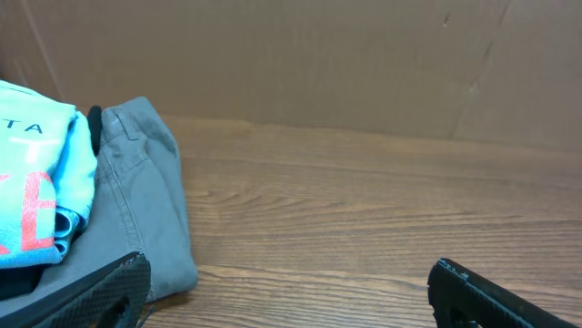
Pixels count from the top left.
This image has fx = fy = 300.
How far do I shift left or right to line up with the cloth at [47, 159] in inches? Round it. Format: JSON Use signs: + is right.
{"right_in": -7}
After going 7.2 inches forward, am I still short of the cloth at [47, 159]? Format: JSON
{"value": false}
